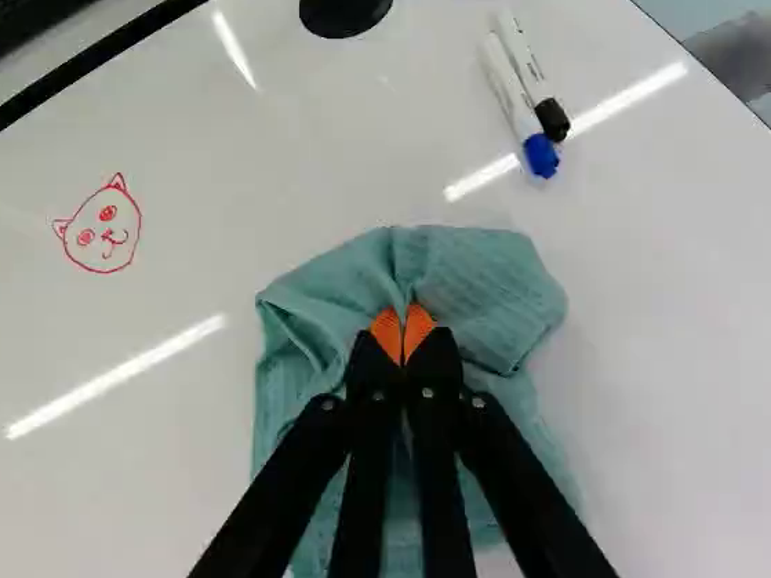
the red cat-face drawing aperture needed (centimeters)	7.1
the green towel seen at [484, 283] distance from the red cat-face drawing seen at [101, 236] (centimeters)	31.4
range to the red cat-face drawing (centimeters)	27.4
